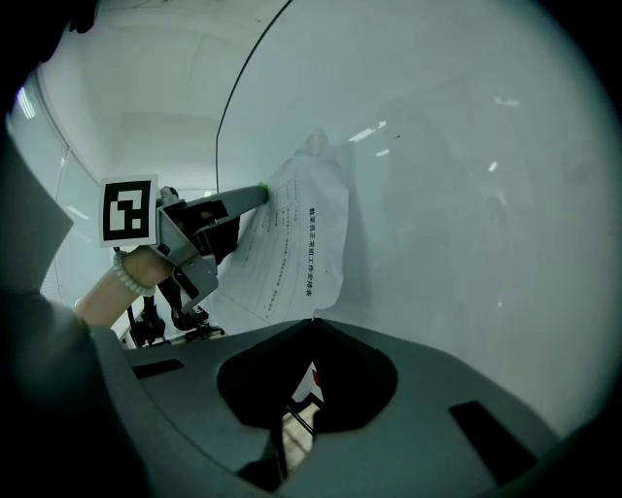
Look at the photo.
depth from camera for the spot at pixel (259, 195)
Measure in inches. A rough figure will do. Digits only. 7
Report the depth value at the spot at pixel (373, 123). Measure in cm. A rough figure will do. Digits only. 8
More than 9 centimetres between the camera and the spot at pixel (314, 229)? yes
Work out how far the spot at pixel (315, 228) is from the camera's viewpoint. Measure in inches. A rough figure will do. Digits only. 5
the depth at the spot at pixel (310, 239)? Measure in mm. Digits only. 142
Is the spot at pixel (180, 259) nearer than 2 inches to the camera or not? no
